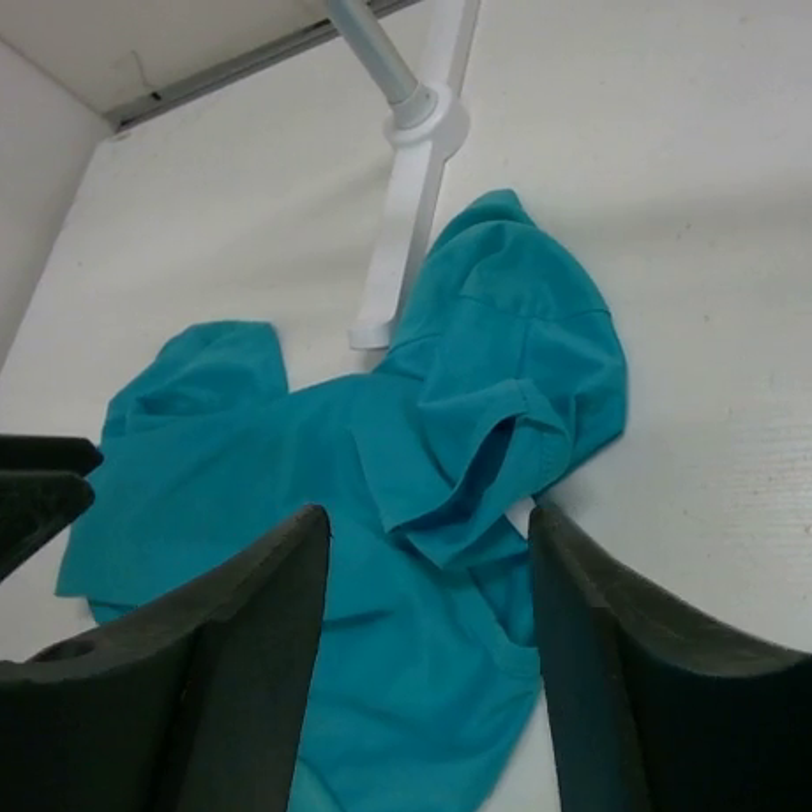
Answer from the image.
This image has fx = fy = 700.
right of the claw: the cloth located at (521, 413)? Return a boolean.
True
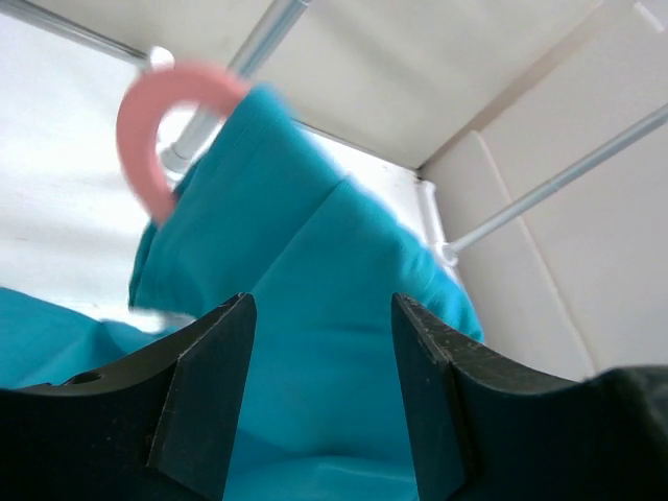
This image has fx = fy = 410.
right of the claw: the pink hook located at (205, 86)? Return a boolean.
False
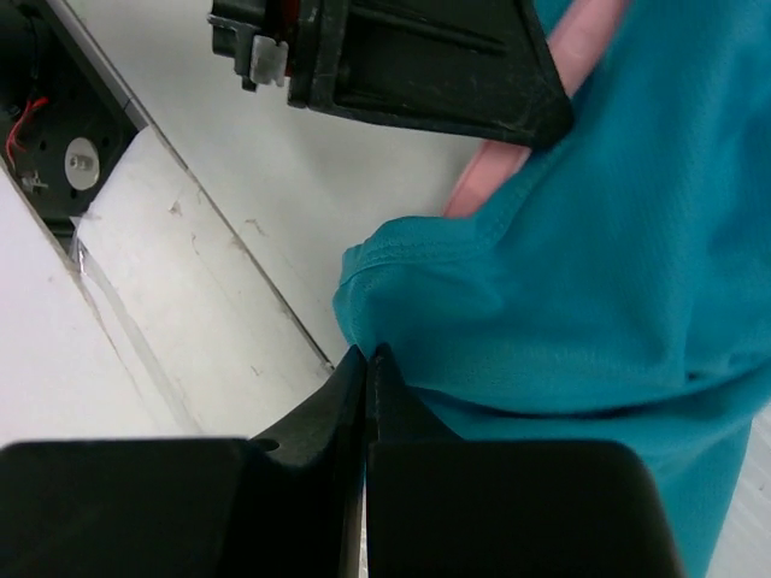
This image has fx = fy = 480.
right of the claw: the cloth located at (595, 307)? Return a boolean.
True
